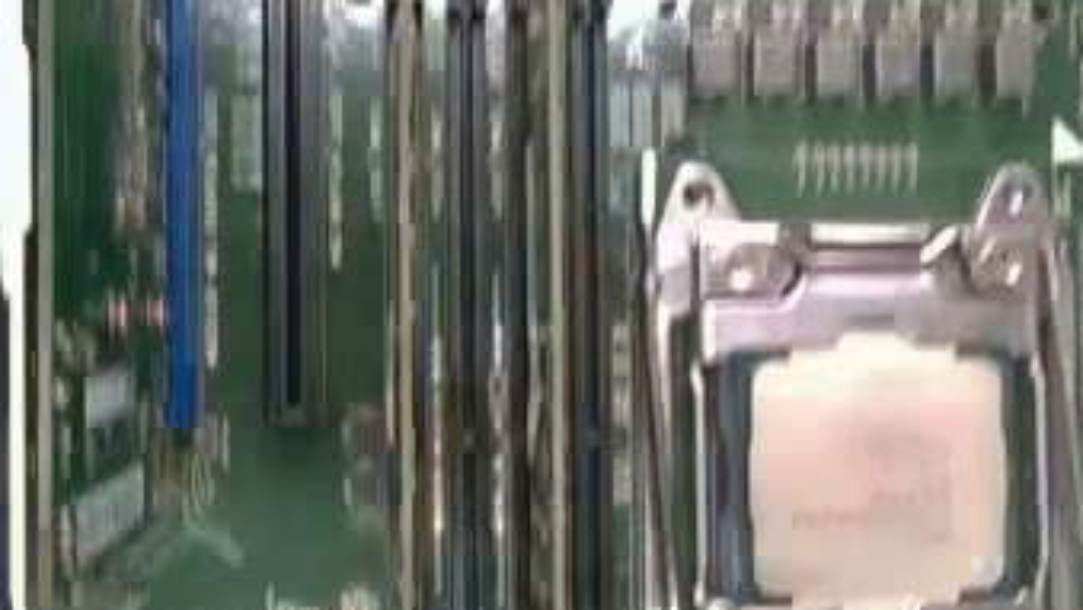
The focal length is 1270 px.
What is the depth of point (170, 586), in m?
0.21
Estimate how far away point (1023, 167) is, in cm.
21.9
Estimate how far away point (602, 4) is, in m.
0.21
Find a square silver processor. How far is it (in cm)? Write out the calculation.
Location: (870, 458)
Edges: (659, 448), (1081, 448)
Apparent span = 1081 - 659 = 422 px
True span ≈ 7.2 cm
Depth = focal length · true span / apparent span = 1270 · 7.2 / 422 = 21.7 cm
